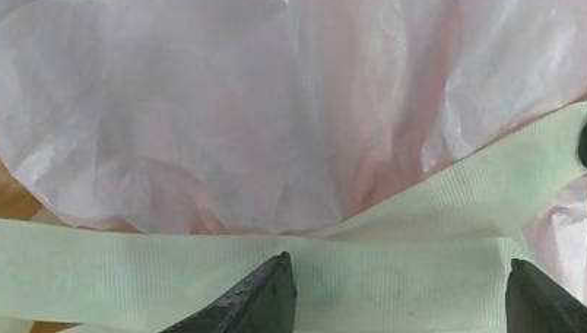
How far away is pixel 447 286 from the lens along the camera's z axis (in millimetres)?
149

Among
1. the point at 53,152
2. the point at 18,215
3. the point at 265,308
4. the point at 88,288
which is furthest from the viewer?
the point at 18,215

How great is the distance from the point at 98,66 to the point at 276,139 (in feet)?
0.125

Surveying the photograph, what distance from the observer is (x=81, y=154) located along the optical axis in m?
0.145

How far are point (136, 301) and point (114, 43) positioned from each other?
64 mm

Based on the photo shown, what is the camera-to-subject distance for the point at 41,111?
139 millimetres

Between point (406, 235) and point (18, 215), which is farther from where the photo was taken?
point (18, 215)

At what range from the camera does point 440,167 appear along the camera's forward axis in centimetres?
14.4

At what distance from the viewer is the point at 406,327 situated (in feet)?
0.502

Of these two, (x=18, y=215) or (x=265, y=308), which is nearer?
(x=265, y=308)

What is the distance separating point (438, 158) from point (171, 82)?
0.198 feet

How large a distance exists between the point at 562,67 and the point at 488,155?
0.027 m

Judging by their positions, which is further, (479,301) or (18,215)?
(18,215)

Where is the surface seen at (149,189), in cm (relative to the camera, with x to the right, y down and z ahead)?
(-3.1, 0.5, 14.8)

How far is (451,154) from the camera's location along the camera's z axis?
143mm

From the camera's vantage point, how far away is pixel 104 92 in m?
0.139

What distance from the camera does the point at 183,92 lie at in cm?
13.9

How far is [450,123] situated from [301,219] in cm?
4.1

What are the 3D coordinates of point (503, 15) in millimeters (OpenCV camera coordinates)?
(46, -33, 135)

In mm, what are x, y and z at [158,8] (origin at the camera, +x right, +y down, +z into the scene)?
(-25, -31, 131)

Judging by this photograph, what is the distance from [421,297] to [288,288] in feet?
0.109

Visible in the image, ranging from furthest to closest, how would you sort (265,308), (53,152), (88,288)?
1. (88,288)
2. (53,152)
3. (265,308)

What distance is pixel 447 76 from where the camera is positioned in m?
0.138
